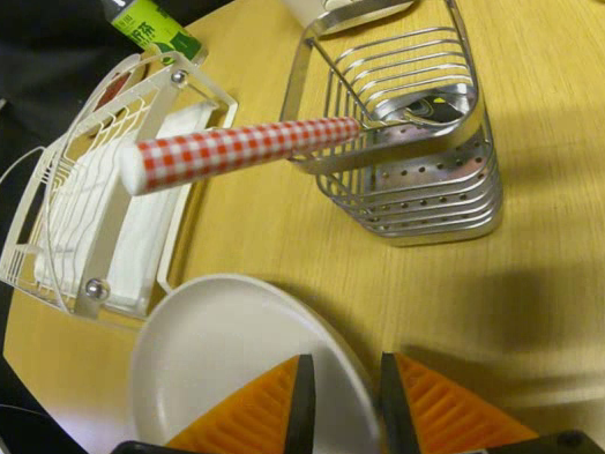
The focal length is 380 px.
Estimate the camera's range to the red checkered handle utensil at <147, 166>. 9.2 centimeters
